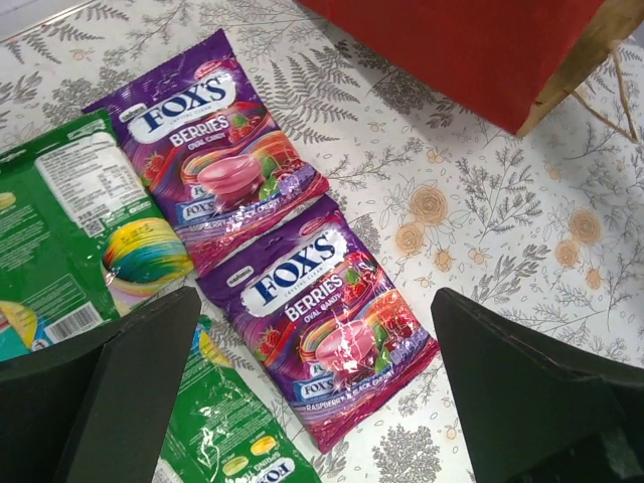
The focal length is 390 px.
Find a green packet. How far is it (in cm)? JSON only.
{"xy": [91, 249], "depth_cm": 28.9}
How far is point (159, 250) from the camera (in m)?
0.304
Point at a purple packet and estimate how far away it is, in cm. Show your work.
Location: (309, 299)
Endpoints: (262, 237), (384, 402)
Span in the image = √((384 − 262)² + (402 − 237)²) = 205 px
True span ≈ 17.2 cm
Depth = focal length × true span ÷ span in the image = 390 × 17.2 ÷ 205 = 32.7 cm
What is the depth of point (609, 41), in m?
0.301
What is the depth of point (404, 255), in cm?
36.9
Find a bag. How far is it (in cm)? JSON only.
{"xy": [508, 59], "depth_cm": 28.0}
